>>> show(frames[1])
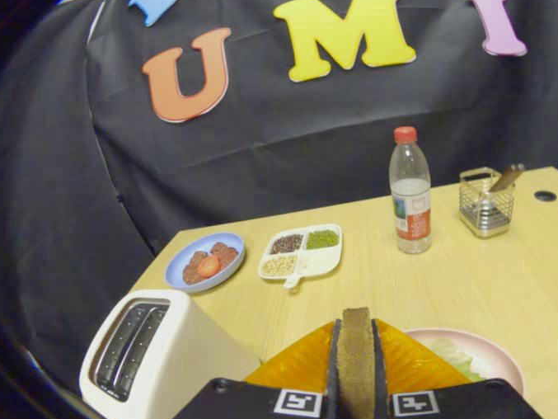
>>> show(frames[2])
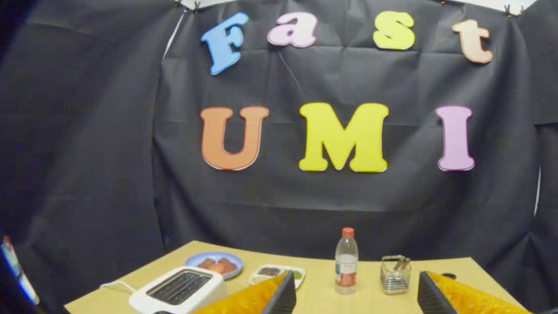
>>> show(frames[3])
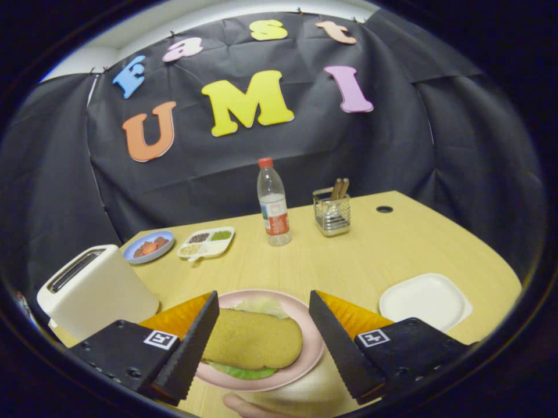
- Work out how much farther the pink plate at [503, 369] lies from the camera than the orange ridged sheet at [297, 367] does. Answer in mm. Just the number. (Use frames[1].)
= 48
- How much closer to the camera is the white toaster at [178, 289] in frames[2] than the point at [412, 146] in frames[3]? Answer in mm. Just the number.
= 286
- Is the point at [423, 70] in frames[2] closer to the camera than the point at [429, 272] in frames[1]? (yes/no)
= No
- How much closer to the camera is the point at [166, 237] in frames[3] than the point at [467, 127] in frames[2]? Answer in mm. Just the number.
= 259
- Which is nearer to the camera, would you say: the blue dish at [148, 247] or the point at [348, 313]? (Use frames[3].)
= point at [348, 313]
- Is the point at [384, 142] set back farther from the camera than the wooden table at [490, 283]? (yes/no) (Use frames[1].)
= Yes
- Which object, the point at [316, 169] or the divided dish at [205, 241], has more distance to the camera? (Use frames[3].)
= point at [316, 169]
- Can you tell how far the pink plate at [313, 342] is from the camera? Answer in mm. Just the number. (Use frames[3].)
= 166
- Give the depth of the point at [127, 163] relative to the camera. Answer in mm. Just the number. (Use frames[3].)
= 675
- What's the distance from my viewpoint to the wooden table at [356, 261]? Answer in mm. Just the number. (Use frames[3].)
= 342
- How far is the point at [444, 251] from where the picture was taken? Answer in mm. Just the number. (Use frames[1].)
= 375
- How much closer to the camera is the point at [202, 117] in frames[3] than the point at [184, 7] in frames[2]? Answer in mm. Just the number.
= 585
